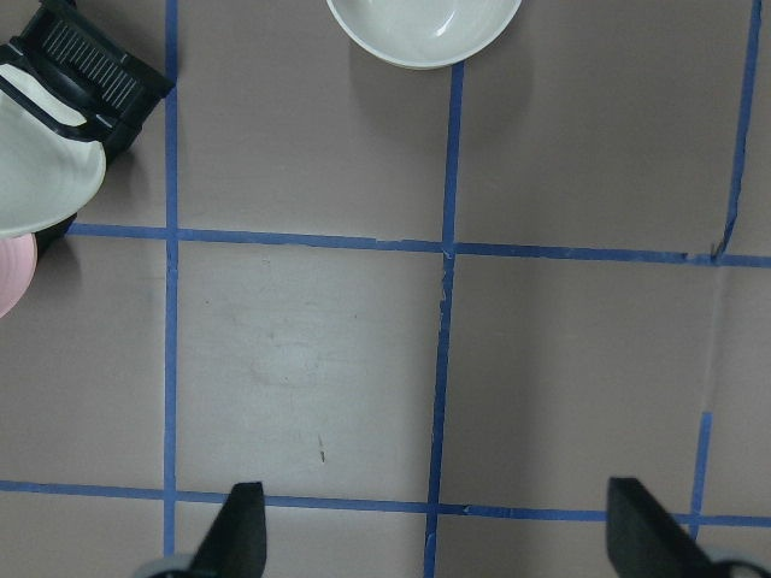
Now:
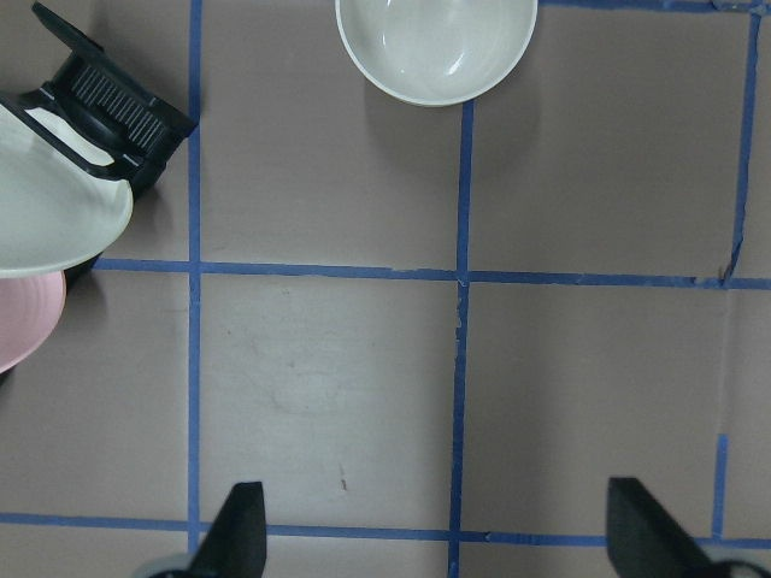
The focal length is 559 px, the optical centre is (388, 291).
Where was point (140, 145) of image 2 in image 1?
[114, 105]
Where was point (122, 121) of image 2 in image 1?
[95, 79]
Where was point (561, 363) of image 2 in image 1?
[546, 338]
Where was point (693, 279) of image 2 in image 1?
[684, 256]
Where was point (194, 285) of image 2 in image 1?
[171, 253]
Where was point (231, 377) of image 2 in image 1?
[210, 347]
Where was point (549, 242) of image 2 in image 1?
[538, 214]
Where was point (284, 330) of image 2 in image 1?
[264, 300]
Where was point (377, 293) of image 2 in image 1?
[360, 263]
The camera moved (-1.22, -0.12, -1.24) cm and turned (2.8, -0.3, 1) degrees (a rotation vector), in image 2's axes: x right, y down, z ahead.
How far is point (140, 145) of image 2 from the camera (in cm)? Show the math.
Same point in image 1: (114, 105)
Lens distortion: small
Corrected for the turn = (114, 105) rotated by (-2.8, 0.3, -1) degrees = (119, 140)
Disparity in x = 119 - 140 = -21 px
Pixels from centre = 119 - 388 = -269 px
Depth = (focal length * move right - pixels from centre * move ahead) / disparity = (559 * (-1.22) - (-269) * (-1.24)) / (-21) = (-681.98 - 333.56) / (-21) = -1015.54 / (-21) = 48.4 cm
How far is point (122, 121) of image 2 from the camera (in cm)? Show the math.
Same point in image 1: (95, 79)
Lens distortion: small
Corrected for the turn = (95, 79) rotated by (-2.8, 0.3, -1) degrees = (100, 115)
Disparity in x = 100 - 122 = -22 px
Pixels from centre = 100 - 388 = -288 px
Depth = (focal length * move right - pixels from centre * move ahead) / disparity = (559 * (-1.22) - (-288) * (-1.24)) / (-22) = (-681.98 - 357.12) / (-22) = -1039.1 / (-22) = 47.2 cm
